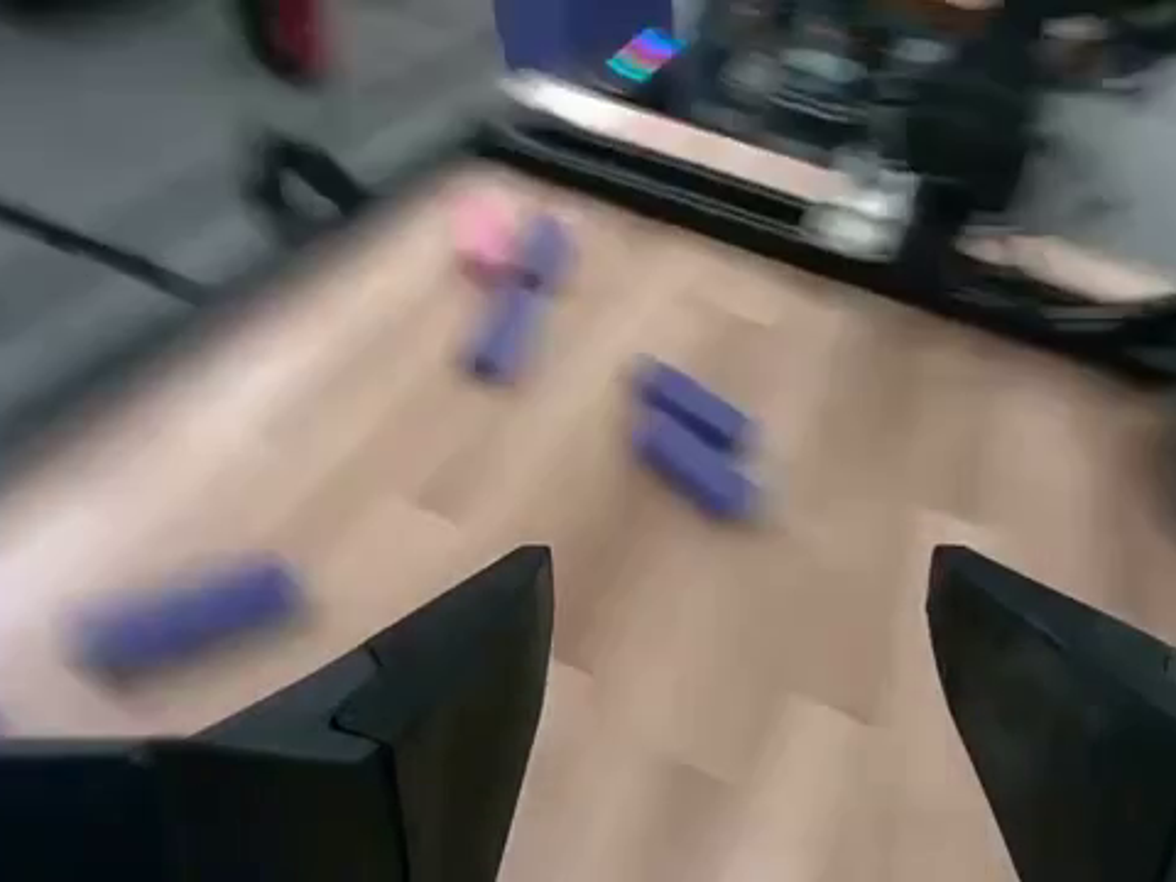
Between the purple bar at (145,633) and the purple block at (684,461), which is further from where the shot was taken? The purple block
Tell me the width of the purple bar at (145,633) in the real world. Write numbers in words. Twenty-six millimetres
